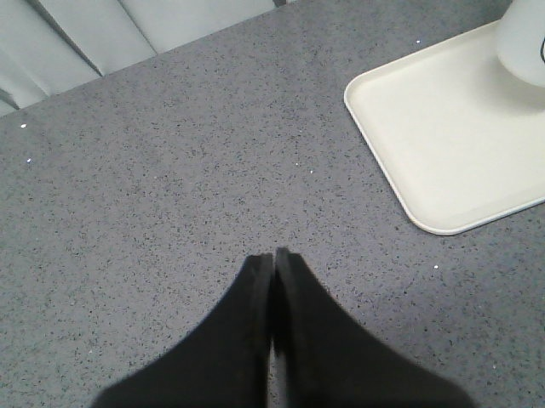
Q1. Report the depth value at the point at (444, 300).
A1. It's 34.8 centimetres away.

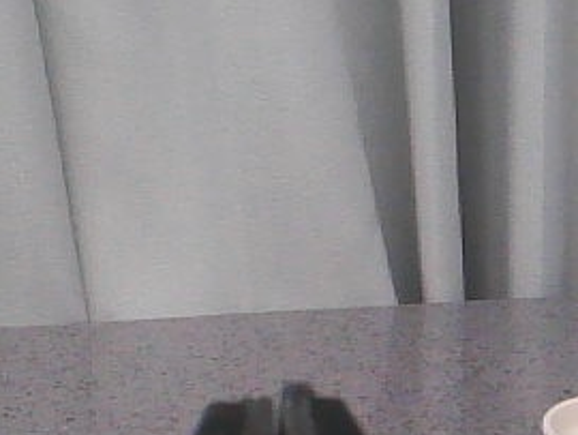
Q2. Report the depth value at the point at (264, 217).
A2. It's 64.2 centimetres away.

